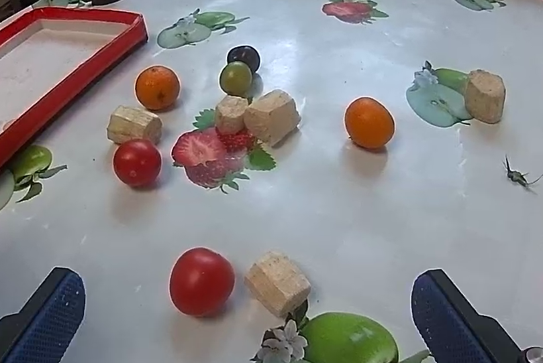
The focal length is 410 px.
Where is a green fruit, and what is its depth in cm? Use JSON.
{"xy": [351, 347], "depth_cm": 17.7}
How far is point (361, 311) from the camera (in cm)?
19.0
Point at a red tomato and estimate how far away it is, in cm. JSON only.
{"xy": [203, 278], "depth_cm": 18.5}
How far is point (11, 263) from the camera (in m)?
0.224
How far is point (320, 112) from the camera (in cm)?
30.4
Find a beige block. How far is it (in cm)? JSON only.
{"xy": [273, 278], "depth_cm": 18.7}
